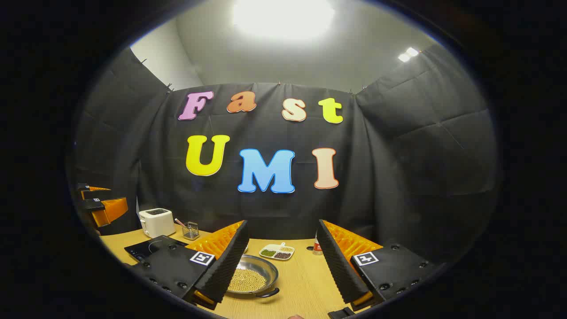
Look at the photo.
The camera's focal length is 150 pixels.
The z-distance from the camera to pixel (197, 165) is 85 cm.
Of the two, pixel (358, 106) and pixel (273, 263), the farther is pixel (358, 106).
A straight line from pixel (183, 111) to pixel (172, 174) would be 60 cm long.
Depth-wise, of pixel (311, 65) and pixel (172, 174), the nearer is pixel (172, 174).
The range from the camera to pixel (333, 181) is 89 cm.
The direct distance between pixel (197, 165) and pixel (358, 106) works out to 137 cm.
Measured point to point, pixel (333, 181) and pixel (273, 263) are 66 cm apart.
